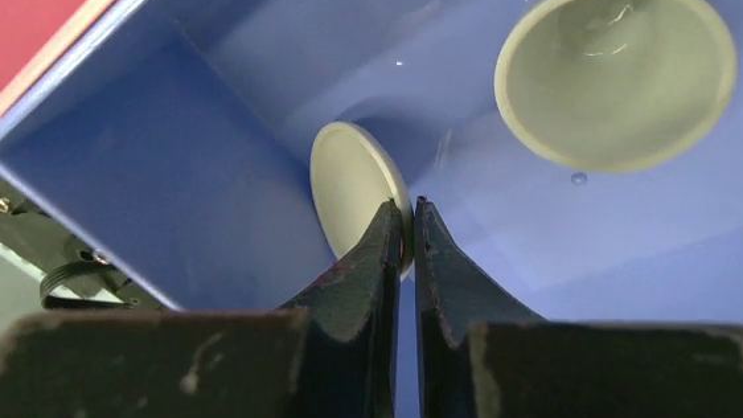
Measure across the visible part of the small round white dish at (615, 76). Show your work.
Real span: about 4.5 cm
Edge pixels: (526, 14), (705, 132)
Span in the image = sqrt((705 - 526)^2 + (132 - 14)^2) = 214 px
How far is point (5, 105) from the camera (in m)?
0.097
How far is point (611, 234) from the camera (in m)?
0.176
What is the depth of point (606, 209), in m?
0.170
